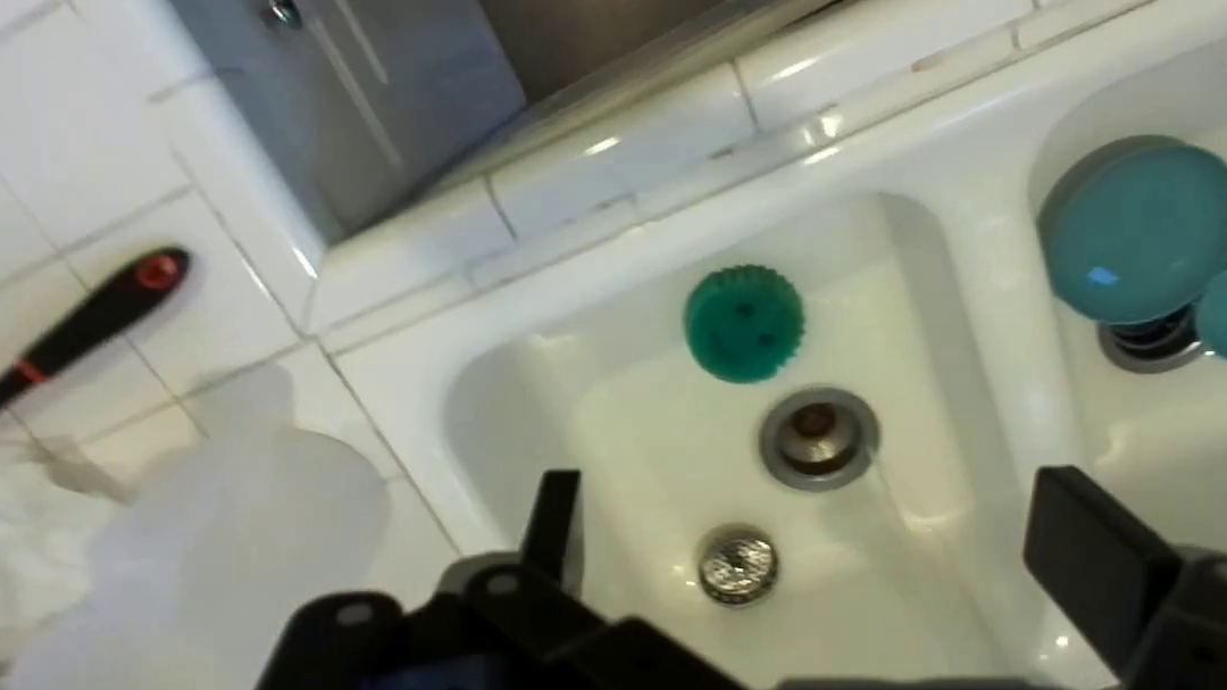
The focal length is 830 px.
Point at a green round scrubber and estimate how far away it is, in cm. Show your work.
Position in the image: (744, 323)
Edge pixels: (684, 323), (804, 323)
Size in pixels = 804 − 684 = 120 px
Real size ≈ 10.1 cm
Distance from the camera = focal length × real size / size in pixels = 830 × 10.1 / 120 = 69.9 cm
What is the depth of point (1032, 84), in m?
0.453
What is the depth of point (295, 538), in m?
0.520
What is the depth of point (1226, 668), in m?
0.089
